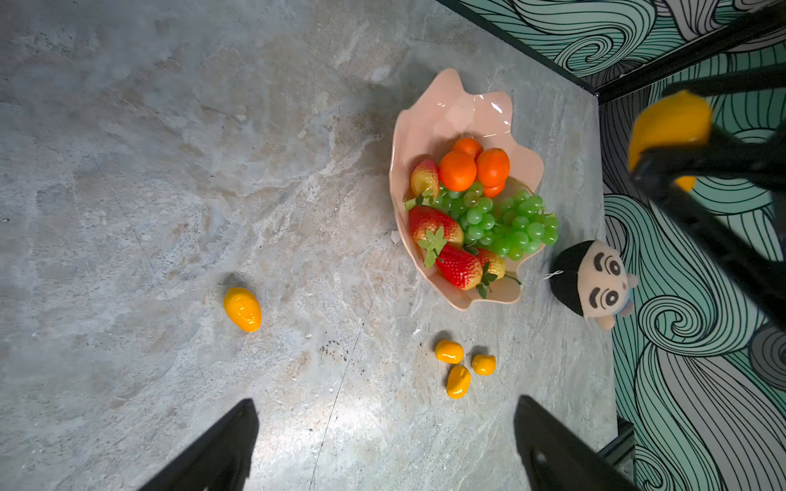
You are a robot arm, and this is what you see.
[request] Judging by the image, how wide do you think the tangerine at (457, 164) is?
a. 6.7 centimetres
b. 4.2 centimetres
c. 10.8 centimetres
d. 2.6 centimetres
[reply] b. 4.2 centimetres
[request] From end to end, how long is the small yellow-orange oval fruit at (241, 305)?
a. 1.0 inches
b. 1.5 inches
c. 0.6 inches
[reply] b. 1.5 inches
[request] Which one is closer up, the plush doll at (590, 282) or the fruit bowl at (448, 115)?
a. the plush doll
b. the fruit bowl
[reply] b. the fruit bowl
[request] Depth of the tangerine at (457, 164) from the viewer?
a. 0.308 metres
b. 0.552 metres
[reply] a. 0.308 metres
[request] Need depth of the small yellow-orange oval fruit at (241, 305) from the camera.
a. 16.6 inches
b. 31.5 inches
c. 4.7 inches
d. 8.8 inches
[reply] d. 8.8 inches
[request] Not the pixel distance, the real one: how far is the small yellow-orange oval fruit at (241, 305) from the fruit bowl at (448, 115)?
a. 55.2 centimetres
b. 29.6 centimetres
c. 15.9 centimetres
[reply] b. 29.6 centimetres
